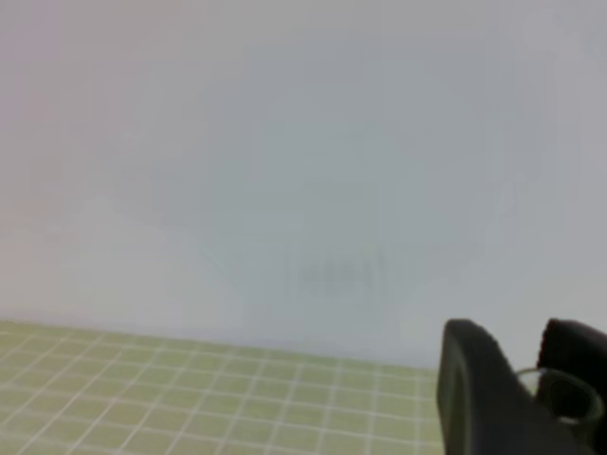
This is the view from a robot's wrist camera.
**Question:** Is it pixel 521,15 or pixel 27,327 that's farther from the camera?
**Answer:** pixel 27,327

**Question:** Find the distance between pixel 364,162 and pixel 27,327. Answer in cm. Leave out the unit.
**Answer:** 42

**Question:** Given 80 centimeters, is pixel 353,284 nearer the camera than that? Reply YES or NO.
**Answer:** YES

**Question:** depth from camera for pixel 361,402
Answer in cm. Leave out the unit.
**Answer:** 55

